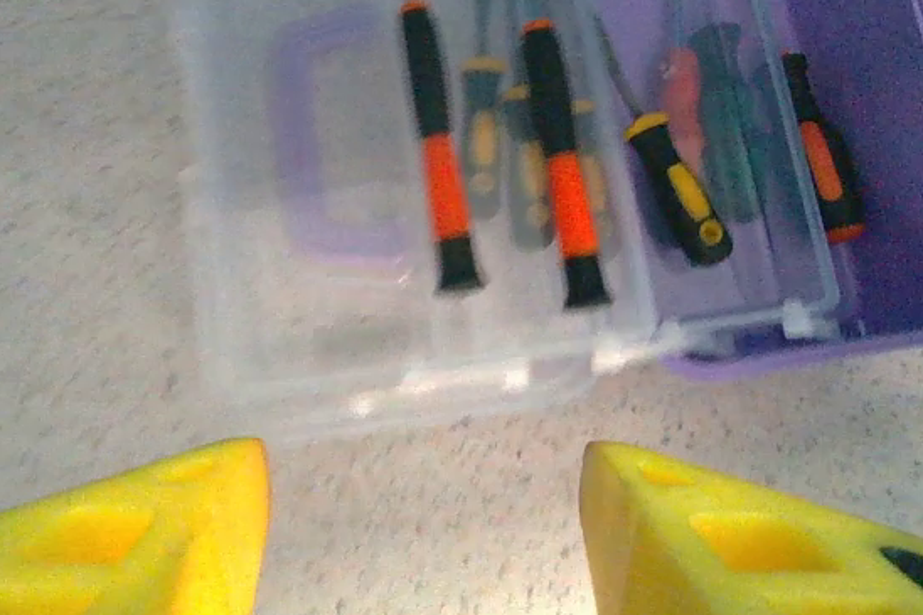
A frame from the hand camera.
(1) To find the purple handle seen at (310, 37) in a copy of this photo flipped top-to-bottom, should you look on the left or right?
Solution: left
(2) Scanning sideways across the image, starting from which edge, left or right, would the purple handle turn up later?
Solution: right
